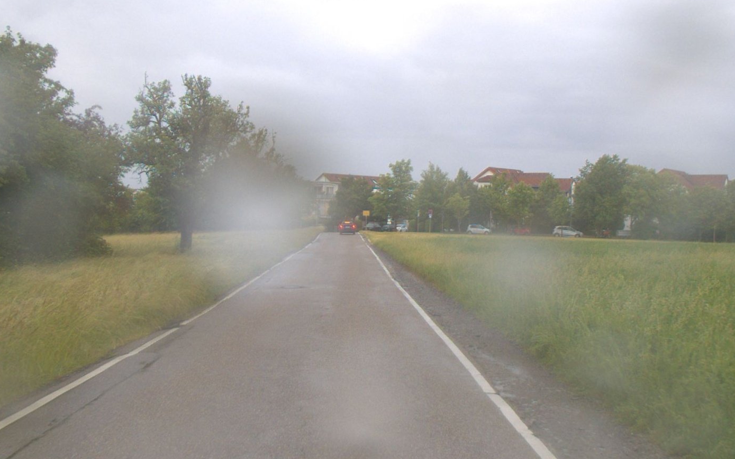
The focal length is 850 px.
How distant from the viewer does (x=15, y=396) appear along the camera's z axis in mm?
8424

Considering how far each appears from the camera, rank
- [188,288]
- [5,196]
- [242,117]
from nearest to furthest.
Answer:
[188,288] → [5,196] → [242,117]

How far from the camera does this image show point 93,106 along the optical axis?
136 ft

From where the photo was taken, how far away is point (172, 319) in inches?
624

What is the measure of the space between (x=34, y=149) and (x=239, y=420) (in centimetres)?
2322

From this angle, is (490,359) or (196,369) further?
(490,359)

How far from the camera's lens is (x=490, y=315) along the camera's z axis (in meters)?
14.7

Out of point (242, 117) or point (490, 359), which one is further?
point (242, 117)

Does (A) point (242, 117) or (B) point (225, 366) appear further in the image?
(A) point (242, 117)

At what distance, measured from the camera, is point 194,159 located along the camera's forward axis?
4154 cm

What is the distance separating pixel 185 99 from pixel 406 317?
2963 cm

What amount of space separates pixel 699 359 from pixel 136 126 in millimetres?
38384

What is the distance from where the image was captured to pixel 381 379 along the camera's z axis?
351 inches

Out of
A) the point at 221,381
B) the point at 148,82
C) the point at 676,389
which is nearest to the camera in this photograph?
the point at 676,389

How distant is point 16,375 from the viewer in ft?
28.4

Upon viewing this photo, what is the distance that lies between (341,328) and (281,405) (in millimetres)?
5722

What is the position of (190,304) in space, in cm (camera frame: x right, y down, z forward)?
(-380, 154, 1836)

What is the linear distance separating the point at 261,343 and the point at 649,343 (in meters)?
5.31

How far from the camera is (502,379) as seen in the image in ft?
30.6

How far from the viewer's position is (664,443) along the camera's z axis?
21.2ft

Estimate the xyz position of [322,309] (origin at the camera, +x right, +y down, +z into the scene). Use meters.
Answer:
(-0.86, 1.45, 16.28)

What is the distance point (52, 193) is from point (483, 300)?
62.1 feet

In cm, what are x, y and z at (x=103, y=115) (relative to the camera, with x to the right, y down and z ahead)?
(-1246, -516, 4038)
